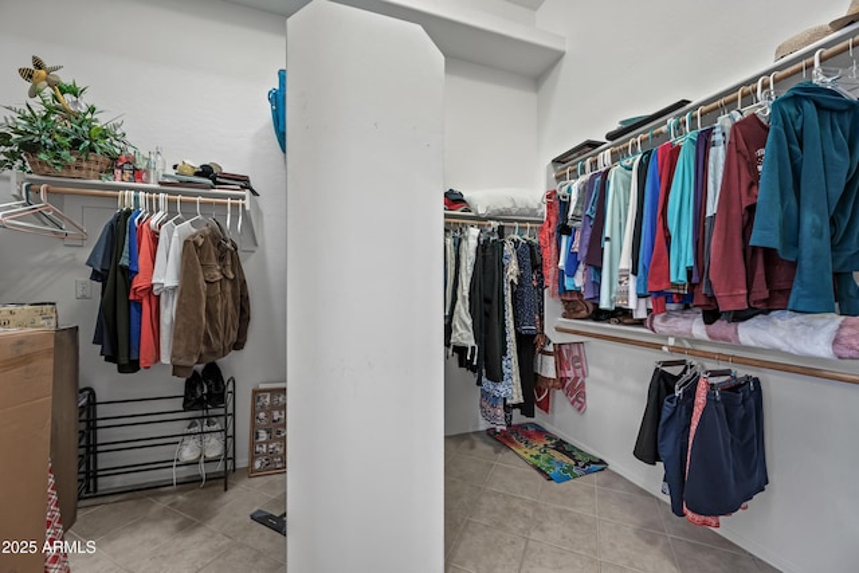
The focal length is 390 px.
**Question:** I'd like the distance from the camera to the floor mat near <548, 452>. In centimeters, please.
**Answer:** 234.1 centimeters

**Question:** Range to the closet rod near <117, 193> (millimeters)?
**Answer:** 1810 millimeters

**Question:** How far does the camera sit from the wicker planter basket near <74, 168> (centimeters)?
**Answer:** 170.4 centimeters

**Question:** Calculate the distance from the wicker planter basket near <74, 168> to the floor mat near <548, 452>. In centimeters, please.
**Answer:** 277.6 centimeters

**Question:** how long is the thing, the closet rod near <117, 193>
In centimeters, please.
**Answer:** 94.6 centimeters

